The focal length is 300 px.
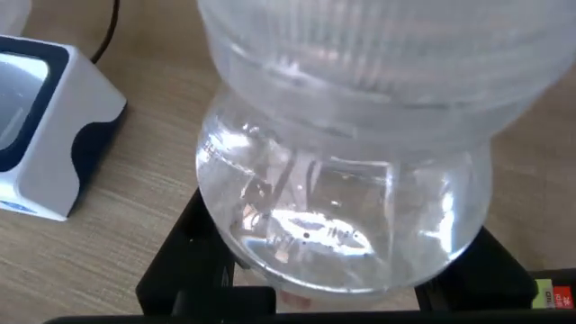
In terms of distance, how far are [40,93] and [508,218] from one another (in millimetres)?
336

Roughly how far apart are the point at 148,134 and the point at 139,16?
15.4 centimetres

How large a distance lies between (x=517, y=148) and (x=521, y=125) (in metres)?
0.03

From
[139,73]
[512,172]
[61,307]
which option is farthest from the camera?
[139,73]

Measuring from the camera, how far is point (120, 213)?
220 millimetres

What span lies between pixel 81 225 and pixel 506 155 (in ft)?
1.11

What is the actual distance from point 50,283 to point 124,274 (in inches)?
1.96

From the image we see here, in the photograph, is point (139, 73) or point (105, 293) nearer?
point (105, 293)

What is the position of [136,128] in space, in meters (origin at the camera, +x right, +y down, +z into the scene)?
(-0.128, -0.028, 0.252)

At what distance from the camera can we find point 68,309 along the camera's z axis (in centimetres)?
19.3

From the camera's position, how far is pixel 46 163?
186 mm

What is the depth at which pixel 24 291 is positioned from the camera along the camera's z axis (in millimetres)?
198

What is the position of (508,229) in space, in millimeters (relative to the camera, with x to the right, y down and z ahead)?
(165, 50, 214)

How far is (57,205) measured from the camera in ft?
0.65

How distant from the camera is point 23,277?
20.1cm

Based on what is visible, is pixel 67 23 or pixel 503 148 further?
pixel 67 23

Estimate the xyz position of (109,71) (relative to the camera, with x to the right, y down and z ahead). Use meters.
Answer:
(-0.168, -0.085, 0.278)

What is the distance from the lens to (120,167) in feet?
0.77

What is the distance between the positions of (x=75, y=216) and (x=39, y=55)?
0.12 meters

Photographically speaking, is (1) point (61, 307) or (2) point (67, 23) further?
(2) point (67, 23)

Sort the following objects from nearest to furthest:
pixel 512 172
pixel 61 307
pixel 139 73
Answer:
pixel 61 307 < pixel 512 172 < pixel 139 73

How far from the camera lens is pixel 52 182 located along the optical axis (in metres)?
0.19

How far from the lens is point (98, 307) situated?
0.19 meters
